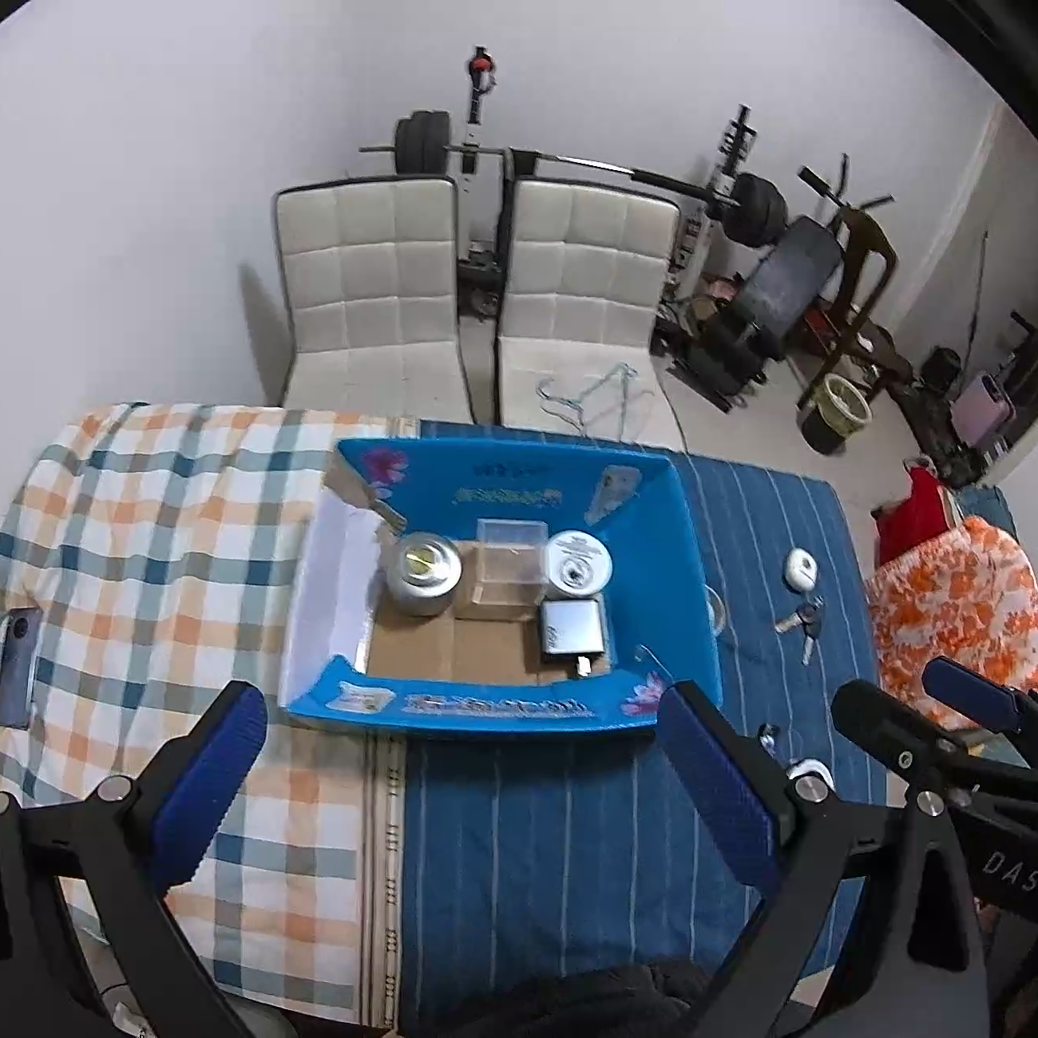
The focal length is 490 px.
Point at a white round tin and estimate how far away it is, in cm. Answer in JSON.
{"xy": [578, 564], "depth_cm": 45.9}
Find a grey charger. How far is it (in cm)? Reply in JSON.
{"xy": [570, 627], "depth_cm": 43.7}
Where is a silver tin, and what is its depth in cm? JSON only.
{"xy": [421, 568], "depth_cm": 43.4}
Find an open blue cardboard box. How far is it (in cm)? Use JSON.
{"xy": [688, 560], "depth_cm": 39.7}
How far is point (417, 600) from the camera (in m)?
0.432
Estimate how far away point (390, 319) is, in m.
1.049
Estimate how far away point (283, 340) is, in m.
1.308
